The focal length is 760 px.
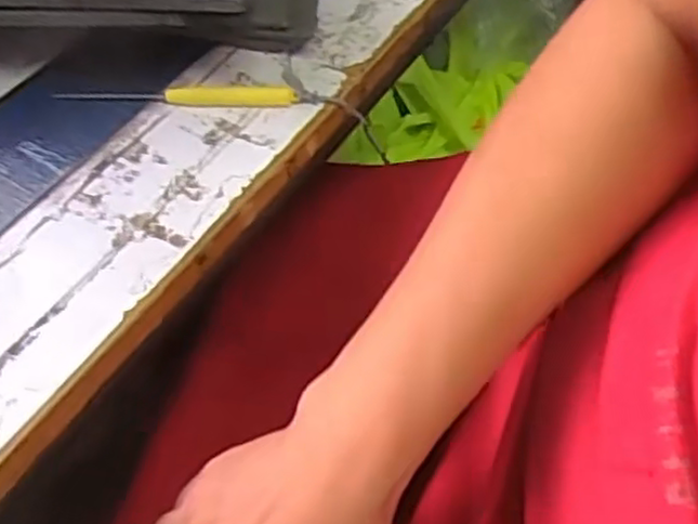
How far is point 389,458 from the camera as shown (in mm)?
292

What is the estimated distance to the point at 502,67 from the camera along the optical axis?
108.2cm

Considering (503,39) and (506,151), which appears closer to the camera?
(506,151)

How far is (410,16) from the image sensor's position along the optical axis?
0.50m

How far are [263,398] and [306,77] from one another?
201 mm

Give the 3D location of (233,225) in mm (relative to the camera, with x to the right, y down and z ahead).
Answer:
(-61, -19, 404)

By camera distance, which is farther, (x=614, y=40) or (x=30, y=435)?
(x=30, y=435)

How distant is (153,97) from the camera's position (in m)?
0.45

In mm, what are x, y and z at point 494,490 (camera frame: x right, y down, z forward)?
(61, 97, 323)

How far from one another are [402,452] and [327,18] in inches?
12.11

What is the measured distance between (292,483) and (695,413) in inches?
5.82

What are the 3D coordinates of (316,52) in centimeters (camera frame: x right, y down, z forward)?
(-2.0, -13.1, 47.6)

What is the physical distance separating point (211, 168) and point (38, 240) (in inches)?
3.82

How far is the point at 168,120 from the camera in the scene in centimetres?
44.0

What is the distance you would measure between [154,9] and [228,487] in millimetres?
250

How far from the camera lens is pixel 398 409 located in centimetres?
29.3

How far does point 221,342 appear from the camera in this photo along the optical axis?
493 mm

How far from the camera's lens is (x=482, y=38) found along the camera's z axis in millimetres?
1039

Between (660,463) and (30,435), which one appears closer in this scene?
(660,463)

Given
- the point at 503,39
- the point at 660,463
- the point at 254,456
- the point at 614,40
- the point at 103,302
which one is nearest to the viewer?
the point at 660,463

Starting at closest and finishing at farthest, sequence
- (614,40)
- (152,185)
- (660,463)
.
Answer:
(660,463) → (614,40) → (152,185)

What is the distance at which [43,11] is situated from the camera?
411 millimetres

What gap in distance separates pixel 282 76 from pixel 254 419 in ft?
0.70
